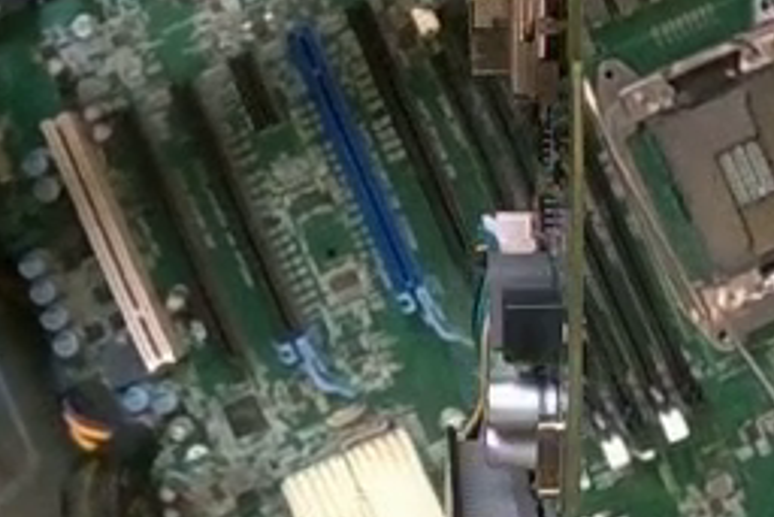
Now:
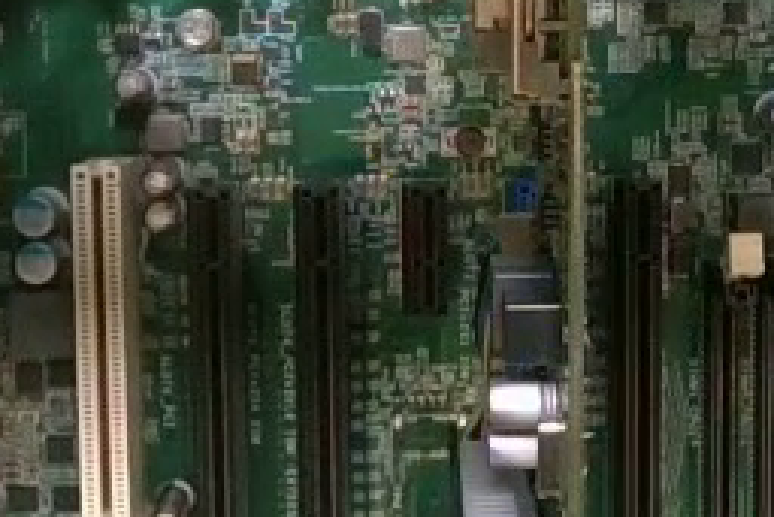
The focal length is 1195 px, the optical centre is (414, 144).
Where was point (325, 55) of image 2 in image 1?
[160, 12]
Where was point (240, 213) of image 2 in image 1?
[148, 118]
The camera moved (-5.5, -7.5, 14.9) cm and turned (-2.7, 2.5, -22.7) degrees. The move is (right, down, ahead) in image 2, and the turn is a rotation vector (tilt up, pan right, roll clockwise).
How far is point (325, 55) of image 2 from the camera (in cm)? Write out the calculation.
In image 1: (160, 12)
Lens distortion: small
With the camera's turn undone = (160, 12) rotated by (2.7, -2.5, 22.7) degrees = (187, -145)
Shift in y = -145 - 55 = -200 px
Pixels from centre = -145 - 144 = -289 px
Depth = (focal length · move down - pixels from centre · move ahead) / shift = (1195 · (-7.5) - (-289) · 14.9) / (-200) = (-8962.5 - (-4306.1)) / (-200) = -4656.4 / (-200) = 23.3 cm
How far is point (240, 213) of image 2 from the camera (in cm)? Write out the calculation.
In image 1: (148, 118)
Lens distortion: small
With the camera's turn undone = (148, 118) rotated by (2.7, -2.5, 22.7) degrees = (135, -50)
Shift in y = -50 - 213 = -263 px
Pixels from centre = -50 - 144 = -194 px
Depth = (focal length · move down - pixels from centre · move ahead) / shift = (1195 · (-7.5) - (-194) · 14.9) / (-263) = (-8962.5 - (-2890.6)) / (-263) = -6071.9 / (-263) = 23.1 cm
